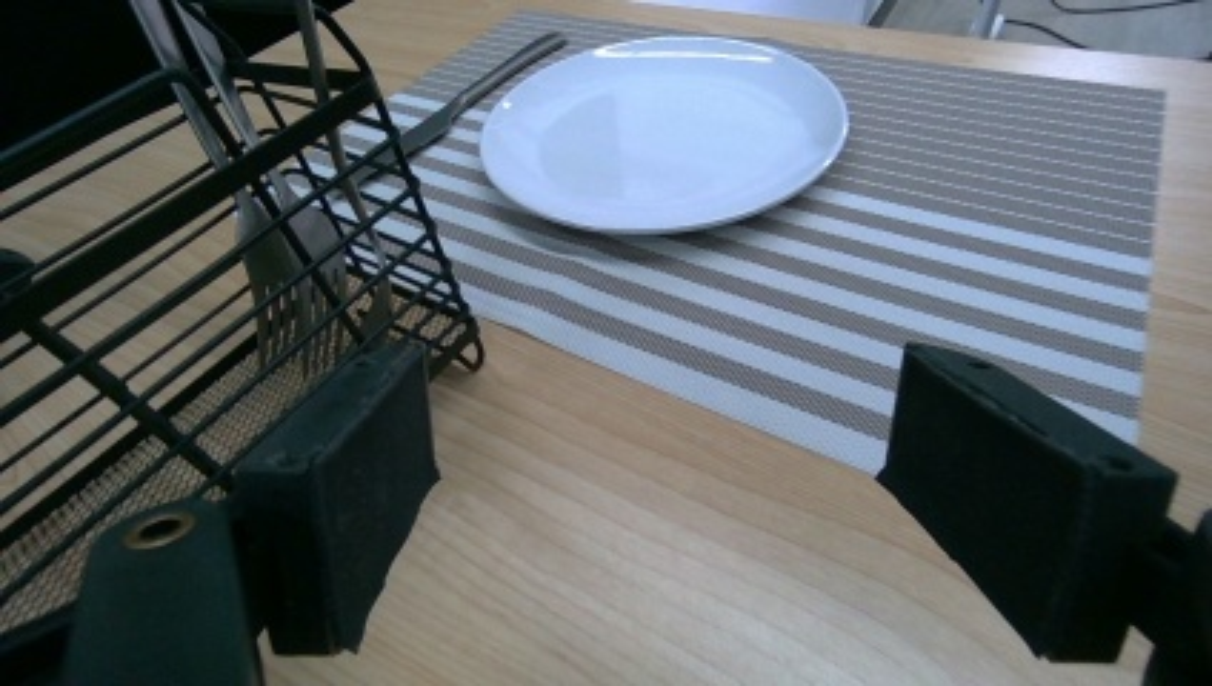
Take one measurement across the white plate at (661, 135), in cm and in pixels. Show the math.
Actual size ≈ 19.6 cm
Edges: (481, 135), (844, 135)
Size in pixels = 844 − 481 = 363 px
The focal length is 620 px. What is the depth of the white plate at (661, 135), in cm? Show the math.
Distance from the camera = focal length × actual size / size in pixels = 620 × 19.6 / 363 = 33.5 cm
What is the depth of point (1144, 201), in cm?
28.1
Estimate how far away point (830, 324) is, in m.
0.26
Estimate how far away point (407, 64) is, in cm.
47.6
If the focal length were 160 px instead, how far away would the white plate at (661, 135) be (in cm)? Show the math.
Distance from the camera = focal length × actual size / size in pixels = 160 × 19.6 / 363 = 8.6 cm
